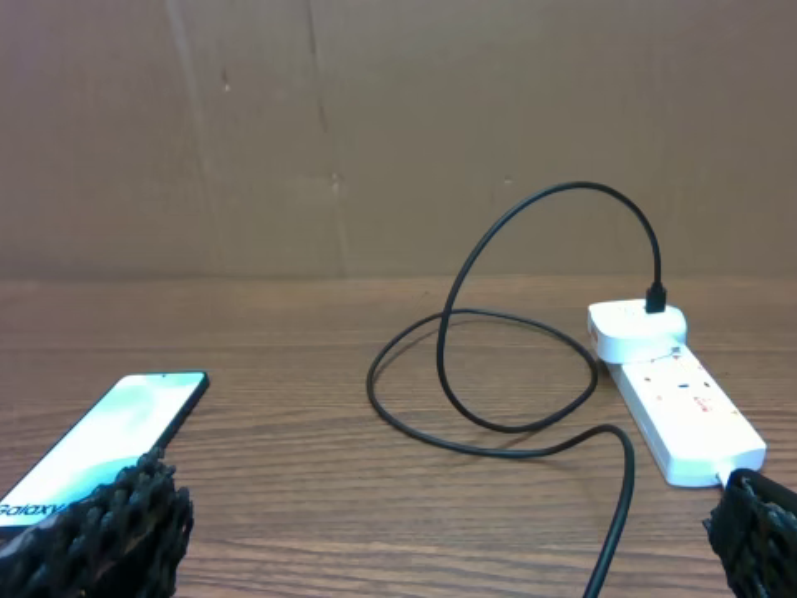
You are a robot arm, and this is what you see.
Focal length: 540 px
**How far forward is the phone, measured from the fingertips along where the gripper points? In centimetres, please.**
25.4

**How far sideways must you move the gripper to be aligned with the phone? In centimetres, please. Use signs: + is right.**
-24.5

